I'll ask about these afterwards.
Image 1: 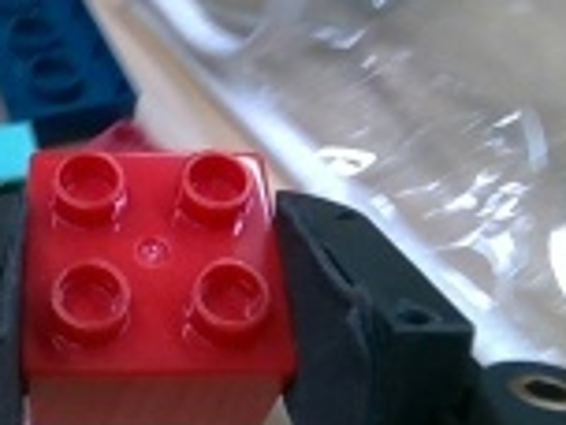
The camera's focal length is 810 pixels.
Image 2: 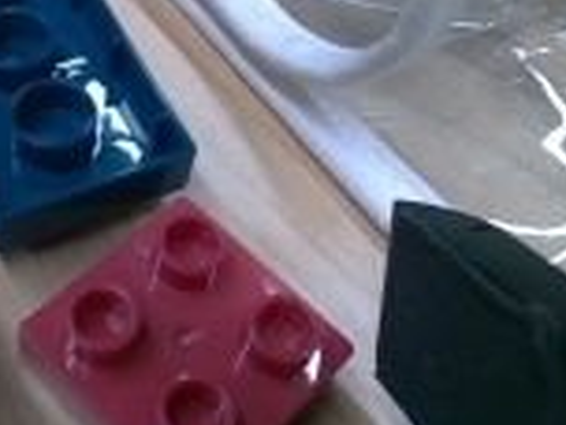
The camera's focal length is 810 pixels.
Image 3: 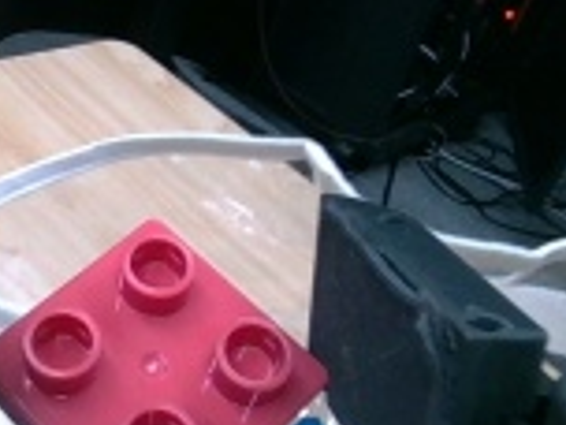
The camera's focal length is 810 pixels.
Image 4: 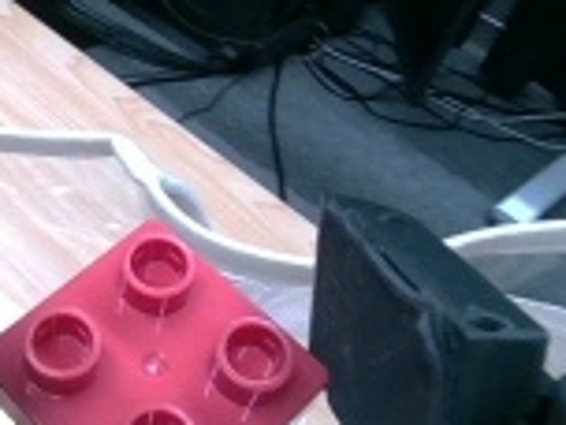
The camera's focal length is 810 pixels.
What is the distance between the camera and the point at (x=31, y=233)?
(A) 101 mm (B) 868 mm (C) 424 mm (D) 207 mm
(C) 424 mm
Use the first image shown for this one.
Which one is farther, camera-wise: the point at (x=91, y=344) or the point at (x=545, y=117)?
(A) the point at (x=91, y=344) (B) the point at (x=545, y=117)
(B) the point at (x=545, y=117)
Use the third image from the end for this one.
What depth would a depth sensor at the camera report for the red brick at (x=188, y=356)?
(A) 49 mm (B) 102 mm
(B) 102 mm
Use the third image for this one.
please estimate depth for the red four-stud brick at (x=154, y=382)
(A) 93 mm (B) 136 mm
(A) 93 mm
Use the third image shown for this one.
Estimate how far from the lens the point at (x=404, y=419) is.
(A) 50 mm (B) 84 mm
(B) 84 mm
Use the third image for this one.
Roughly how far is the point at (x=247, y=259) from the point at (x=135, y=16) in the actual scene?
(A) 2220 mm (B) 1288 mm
(B) 1288 mm
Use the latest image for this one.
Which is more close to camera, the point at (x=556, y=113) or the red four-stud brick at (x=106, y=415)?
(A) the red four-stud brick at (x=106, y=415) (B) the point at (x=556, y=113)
(A) the red four-stud brick at (x=106, y=415)
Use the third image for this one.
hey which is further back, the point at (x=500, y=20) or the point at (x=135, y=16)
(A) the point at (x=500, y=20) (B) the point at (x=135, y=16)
(A) the point at (x=500, y=20)
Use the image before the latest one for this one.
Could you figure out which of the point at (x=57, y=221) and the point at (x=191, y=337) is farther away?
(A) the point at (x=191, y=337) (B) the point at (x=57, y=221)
(B) the point at (x=57, y=221)
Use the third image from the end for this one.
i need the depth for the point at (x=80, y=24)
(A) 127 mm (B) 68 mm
(A) 127 mm
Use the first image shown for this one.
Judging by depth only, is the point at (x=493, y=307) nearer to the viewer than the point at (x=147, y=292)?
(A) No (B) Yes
(A) No
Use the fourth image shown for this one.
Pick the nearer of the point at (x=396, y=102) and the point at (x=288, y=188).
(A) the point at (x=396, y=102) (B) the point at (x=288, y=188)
(B) the point at (x=288, y=188)
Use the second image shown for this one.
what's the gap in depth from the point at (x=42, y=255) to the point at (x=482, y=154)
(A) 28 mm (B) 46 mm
(A) 28 mm
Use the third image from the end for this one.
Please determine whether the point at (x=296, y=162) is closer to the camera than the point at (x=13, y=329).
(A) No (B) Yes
(A) No
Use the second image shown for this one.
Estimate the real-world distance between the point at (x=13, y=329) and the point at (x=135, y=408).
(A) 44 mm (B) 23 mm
(B) 23 mm
